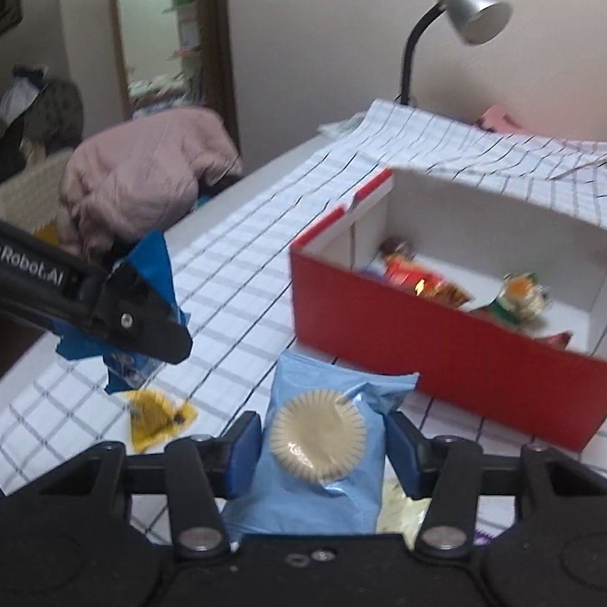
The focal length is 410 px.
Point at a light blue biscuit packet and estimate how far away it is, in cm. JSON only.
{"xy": [279, 502], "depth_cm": 11.7}
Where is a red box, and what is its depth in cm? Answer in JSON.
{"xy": [476, 236], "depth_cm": 44.7}
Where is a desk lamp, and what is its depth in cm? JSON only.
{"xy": [479, 16], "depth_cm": 60.6}
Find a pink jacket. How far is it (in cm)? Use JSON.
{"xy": [131, 179], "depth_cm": 96.2}
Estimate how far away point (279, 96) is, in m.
1.197
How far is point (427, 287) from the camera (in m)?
0.359
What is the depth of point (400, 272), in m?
0.372
